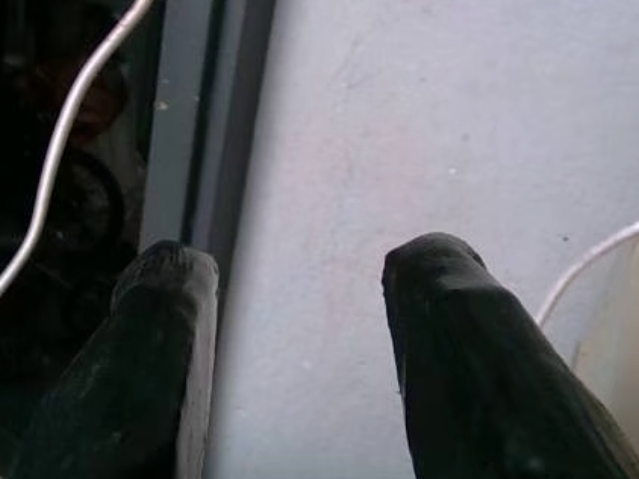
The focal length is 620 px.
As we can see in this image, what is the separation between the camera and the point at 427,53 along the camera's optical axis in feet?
1.464

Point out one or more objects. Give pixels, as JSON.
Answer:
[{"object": "white cable", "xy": [56, 155]}]

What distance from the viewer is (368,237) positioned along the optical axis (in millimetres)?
489

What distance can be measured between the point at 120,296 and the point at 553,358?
0.051 m

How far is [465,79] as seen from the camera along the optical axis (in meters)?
0.439

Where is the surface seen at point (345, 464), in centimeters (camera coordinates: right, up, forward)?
(2.1, -19.1, 53.4)

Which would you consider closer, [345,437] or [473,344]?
[473,344]

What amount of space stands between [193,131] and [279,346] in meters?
0.198

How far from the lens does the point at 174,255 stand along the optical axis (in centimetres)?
9.3

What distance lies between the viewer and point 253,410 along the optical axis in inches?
22.05

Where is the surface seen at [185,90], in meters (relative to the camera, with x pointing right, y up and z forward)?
(-0.107, 0.119, 0.481)

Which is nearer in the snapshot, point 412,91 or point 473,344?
point 473,344

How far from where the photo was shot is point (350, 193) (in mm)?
488

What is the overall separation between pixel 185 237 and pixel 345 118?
16.9 centimetres

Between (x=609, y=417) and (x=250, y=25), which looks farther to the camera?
(x=250, y=25)

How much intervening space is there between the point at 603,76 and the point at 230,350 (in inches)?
14.23

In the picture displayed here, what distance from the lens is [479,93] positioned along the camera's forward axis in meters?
0.437

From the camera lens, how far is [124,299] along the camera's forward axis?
0.241 feet
